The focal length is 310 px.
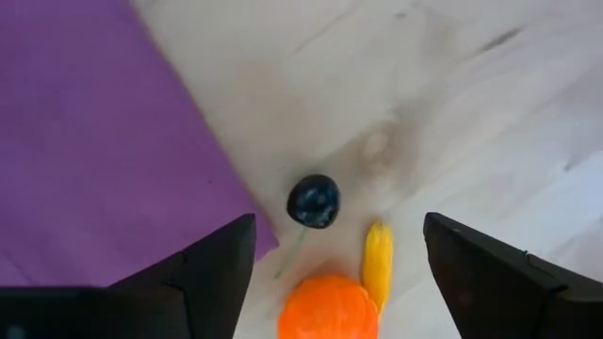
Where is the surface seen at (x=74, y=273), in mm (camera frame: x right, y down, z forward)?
(-109, 48, 144)

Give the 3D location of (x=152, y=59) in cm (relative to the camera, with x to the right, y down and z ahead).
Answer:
(-6.0, -4.5, 12.0)

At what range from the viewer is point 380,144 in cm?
15.6

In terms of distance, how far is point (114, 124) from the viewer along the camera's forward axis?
4.93 inches

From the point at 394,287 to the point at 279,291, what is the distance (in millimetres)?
73

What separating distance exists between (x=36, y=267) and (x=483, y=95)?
233mm

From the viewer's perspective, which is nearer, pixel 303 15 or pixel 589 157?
pixel 303 15

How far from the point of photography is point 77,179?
130 mm

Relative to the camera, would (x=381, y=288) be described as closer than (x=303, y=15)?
No

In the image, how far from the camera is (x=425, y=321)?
8.13 inches

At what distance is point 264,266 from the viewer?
16.6 cm

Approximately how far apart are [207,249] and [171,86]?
0.080 m

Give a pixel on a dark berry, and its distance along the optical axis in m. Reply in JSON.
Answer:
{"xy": [314, 200], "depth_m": 0.141}

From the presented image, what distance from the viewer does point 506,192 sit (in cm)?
18.3

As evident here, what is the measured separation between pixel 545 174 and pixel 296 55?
0.168m

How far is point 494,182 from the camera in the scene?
0.178 metres

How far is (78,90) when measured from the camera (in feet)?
0.388

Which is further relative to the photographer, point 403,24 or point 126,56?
point 403,24
